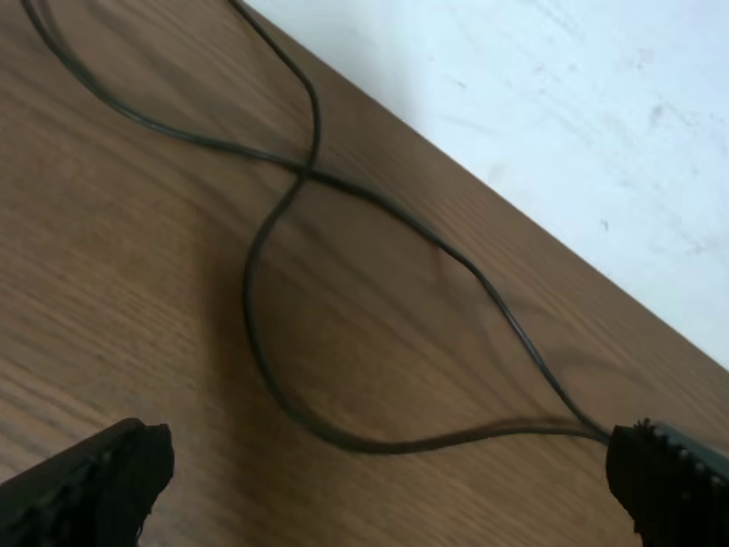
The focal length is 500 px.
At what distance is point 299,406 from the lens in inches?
11.28

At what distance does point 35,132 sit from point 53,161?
0.063 ft

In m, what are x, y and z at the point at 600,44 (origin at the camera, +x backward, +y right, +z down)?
(-0.270, 0.134, -0.129)

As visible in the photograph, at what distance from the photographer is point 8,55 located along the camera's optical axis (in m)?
0.29

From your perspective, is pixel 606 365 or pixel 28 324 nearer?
pixel 28 324

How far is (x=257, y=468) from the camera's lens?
0.27 meters

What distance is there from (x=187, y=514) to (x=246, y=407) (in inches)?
2.27

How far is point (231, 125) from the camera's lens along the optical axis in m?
0.33

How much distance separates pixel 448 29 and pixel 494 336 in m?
0.21

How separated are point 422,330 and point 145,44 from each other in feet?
0.85

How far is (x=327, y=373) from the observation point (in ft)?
0.98

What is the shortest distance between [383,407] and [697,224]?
253mm

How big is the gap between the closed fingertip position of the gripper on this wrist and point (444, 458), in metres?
0.23

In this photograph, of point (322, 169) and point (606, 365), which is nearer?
point (322, 169)

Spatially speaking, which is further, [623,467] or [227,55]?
[227,55]

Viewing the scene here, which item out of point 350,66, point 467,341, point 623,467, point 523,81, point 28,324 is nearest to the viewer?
point 623,467

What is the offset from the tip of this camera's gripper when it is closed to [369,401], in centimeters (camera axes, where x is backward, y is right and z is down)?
(-20.7, -0.1, 4.5)

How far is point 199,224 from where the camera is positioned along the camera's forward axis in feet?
0.98

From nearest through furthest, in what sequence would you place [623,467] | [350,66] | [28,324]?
1. [623,467]
2. [28,324]
3. [350,66]

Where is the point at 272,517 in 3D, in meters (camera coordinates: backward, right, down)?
(-0.263, -0.048, 0.129)

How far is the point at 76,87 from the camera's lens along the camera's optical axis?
0.975ft

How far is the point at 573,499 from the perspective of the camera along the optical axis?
334 millimetres

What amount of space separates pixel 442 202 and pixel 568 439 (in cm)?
19.7

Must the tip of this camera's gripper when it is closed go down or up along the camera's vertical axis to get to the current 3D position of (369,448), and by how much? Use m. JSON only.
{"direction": "down", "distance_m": 0.071}

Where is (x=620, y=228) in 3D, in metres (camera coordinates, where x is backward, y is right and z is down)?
(-0.367, 0.197, -0.034)

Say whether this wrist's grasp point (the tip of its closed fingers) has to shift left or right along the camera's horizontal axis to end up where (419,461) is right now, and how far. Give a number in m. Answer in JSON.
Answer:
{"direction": "right", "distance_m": 0.030}

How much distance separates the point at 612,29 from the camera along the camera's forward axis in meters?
0.26
